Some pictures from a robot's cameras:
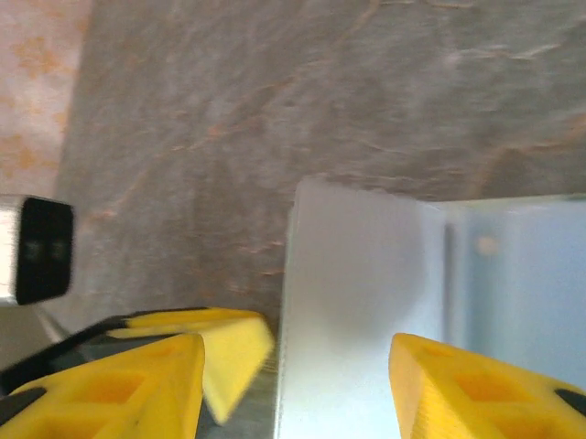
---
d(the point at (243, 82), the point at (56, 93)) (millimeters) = 443
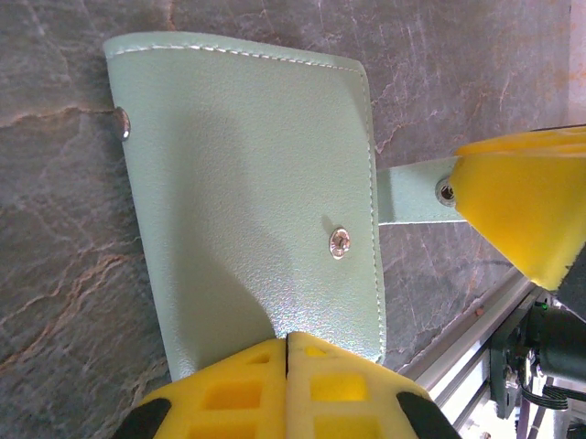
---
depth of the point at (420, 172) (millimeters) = 117
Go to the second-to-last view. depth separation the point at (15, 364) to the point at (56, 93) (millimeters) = 395
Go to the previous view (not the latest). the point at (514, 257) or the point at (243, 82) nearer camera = point at (514, 257)
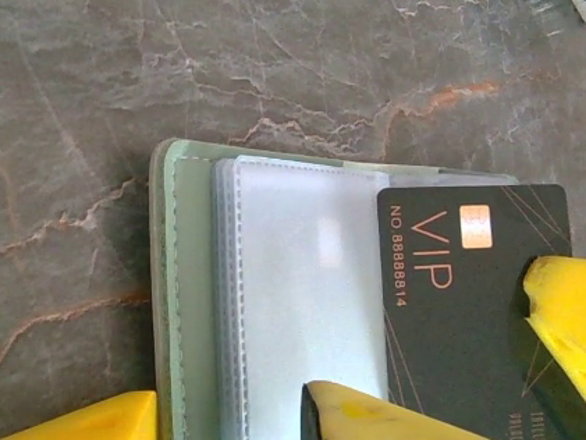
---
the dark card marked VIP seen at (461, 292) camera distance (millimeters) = 141
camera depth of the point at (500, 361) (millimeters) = 143
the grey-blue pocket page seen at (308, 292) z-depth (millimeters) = 115
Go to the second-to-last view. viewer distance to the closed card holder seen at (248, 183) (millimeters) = 83
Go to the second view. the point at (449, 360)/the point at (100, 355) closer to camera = point at (100, 355)
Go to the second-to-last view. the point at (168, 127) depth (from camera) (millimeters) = 70
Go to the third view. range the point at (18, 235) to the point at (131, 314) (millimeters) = 24
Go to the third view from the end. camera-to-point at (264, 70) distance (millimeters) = 207
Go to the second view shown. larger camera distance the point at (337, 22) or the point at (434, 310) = point at (434, 310)
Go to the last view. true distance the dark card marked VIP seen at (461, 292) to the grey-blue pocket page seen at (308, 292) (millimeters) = 47
